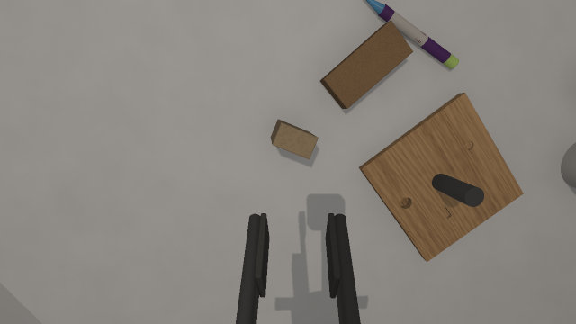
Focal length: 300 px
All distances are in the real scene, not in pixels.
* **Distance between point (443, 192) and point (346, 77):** 18 centimeters
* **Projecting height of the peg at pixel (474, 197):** 6 centimeters
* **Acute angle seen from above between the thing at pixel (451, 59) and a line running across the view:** 32°
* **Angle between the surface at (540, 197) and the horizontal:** 0°
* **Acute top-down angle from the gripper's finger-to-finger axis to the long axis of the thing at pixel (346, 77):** 40°
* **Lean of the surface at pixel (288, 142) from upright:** 90°
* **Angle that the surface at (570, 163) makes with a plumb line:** 2°
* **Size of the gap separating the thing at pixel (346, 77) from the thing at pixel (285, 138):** 5 centimeters
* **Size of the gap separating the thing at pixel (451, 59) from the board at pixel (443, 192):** 3 centimeters
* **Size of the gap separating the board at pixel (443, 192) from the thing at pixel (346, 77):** 7 centimeters
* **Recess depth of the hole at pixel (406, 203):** 1 centimeter
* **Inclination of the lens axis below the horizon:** 78°
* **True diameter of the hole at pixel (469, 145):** 1 centimeter
